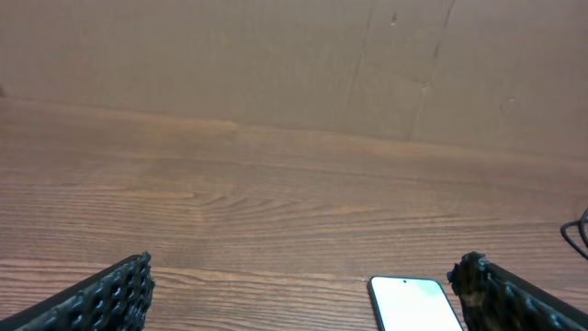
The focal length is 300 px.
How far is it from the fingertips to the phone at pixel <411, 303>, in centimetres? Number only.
23.9

